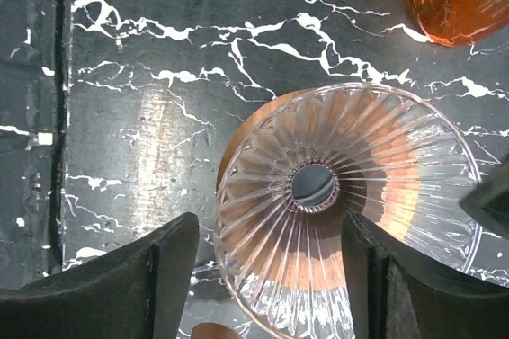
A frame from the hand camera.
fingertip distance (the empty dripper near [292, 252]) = 3.2 centimeters.
